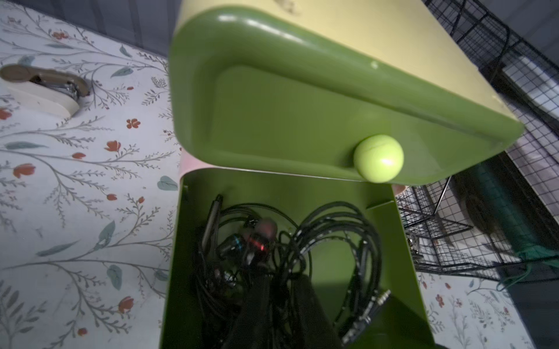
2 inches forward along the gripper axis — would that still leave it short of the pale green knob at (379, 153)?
no
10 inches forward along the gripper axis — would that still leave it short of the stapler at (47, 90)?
no
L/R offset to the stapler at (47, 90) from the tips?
25.9 centimetres to the left
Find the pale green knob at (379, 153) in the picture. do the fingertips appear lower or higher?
lower
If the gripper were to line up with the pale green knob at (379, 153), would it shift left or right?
right
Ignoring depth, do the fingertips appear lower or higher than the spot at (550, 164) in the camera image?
lower
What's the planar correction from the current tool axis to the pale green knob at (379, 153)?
5.0 centimetres to the right, then 5.2 centimetres up
